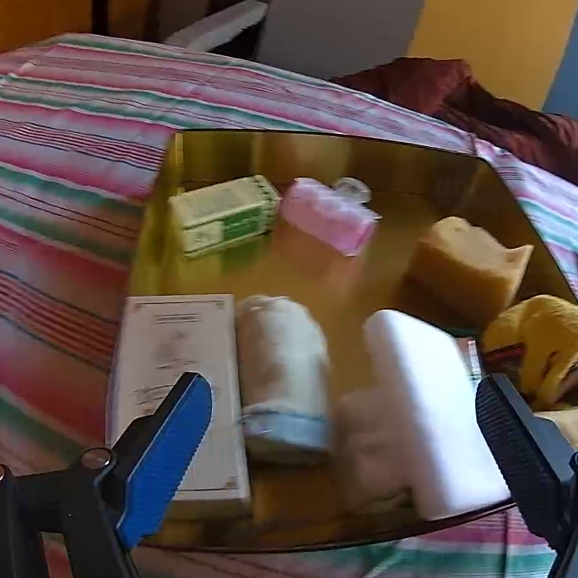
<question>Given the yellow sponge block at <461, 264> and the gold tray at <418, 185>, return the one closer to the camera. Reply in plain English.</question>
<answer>The nearer to the camera, of the yellow sponge block at <461, 264> and the gold tray at <418, 185>, is the yellow sponge block.</answer>
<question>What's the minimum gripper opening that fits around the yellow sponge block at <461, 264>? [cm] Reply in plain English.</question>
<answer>The width across the yellow sponge block at <461, 264> works out to 7.4 cm.</answer>
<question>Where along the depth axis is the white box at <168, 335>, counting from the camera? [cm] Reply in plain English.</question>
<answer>The range from the camera to the white box at <168, 335> is 16.1 cm.</answer>
